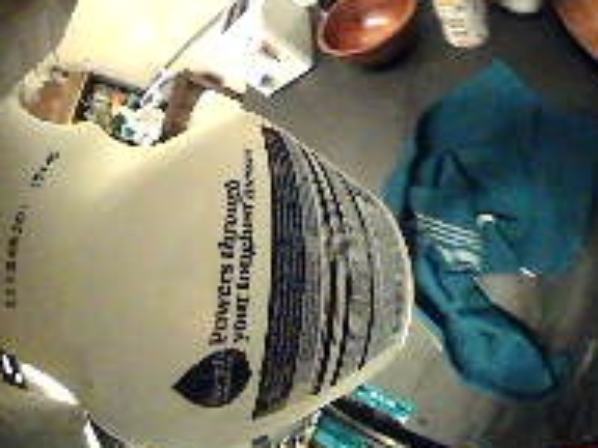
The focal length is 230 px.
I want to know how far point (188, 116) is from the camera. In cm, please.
Point (188, 116) sits about 114.8 centimetres away.
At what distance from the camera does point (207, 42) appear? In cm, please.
The camera is 88.0 centimetres from point (207, 42).
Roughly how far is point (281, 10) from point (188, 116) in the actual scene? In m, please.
approx 0.930 metres
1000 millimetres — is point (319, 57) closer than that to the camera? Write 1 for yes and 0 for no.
1
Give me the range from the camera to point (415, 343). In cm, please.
The depth is 28.7 centimetres.
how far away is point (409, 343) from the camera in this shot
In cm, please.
Roughly 29.3 centimetres from the viewpoint.
